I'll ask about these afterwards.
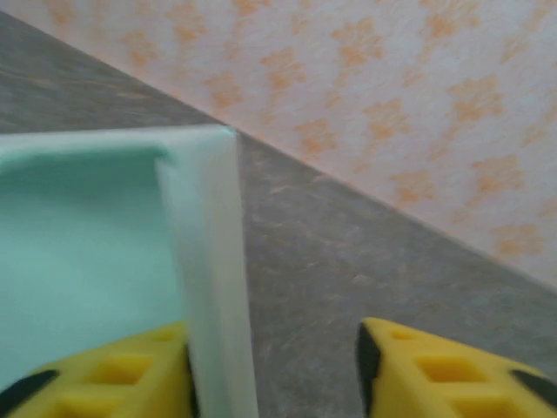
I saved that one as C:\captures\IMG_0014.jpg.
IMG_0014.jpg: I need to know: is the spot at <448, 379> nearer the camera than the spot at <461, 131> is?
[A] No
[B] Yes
B
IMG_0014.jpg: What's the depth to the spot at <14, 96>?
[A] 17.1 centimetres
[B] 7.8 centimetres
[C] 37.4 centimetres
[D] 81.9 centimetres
C
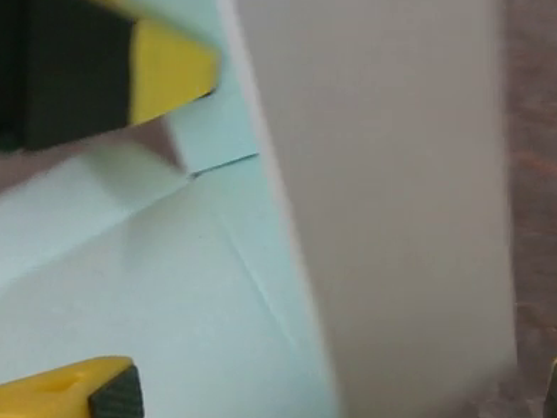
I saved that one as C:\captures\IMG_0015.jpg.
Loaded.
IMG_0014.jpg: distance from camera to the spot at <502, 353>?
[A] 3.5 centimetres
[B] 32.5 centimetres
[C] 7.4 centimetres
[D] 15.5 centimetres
B
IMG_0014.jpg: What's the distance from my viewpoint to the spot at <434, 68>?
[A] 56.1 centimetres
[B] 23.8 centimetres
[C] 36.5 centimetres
C
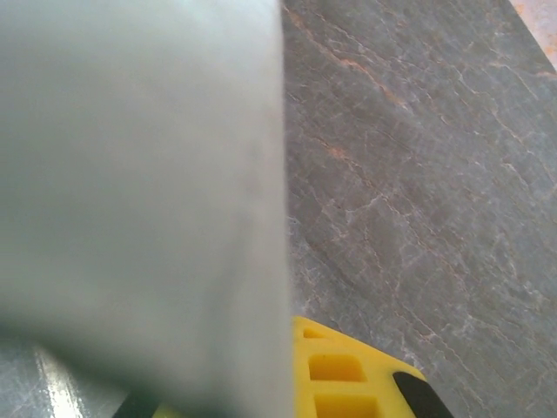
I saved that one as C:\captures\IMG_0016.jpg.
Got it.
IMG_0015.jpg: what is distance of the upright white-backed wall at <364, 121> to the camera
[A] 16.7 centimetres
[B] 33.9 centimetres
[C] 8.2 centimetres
C
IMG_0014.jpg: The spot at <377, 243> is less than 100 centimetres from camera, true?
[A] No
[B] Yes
B
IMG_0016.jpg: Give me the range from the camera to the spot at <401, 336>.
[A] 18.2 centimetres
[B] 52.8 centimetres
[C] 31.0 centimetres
C
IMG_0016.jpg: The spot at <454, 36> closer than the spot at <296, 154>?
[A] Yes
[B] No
B
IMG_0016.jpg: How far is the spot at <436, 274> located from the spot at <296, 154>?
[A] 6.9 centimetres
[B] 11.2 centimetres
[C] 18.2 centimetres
C
